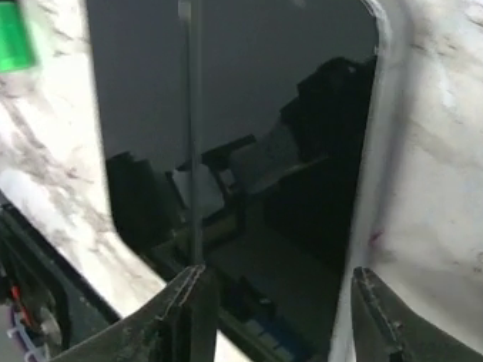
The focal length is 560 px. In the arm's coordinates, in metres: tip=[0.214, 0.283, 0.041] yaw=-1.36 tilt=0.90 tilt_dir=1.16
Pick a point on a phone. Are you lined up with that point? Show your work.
Phone: at (304, 40)
Going straight down, the gripper lands at: (327, 258)
Error right in the image ≈ -0.004 m
Error up in the image ≈ 0.060 m
Image right, in the arm's axes = (cos(yaw), sin(yaw)) = (cos(-1.36), sin(-1.36)) = (0.209, -0.978)
Image up, in the arm's axes = (-sin(yaw), cos(yaw)) = (0.978, 0.209)
Move = error right · image right + error up · image up = -0.004 · (0.209, -0.978) + 0.060 · (0.978, 0.209) = (0.058, 0.016) m
New position = tip + move = (0.214, 0.283) + (0.058, 0.016) = (0.272, 0.299) m
Length of the move = √(0.058² + 0.016²) = 0.060 m
Lined up (within 0.02 m)? 0.060 ≥ 0.02, so no
